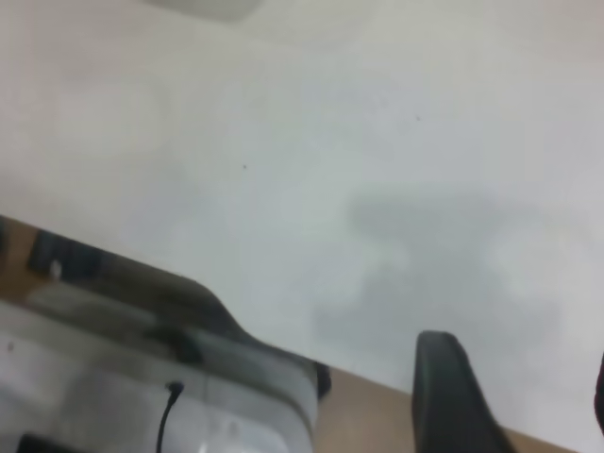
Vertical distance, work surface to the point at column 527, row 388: 0.0 cm
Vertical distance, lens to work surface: 39.3 cm
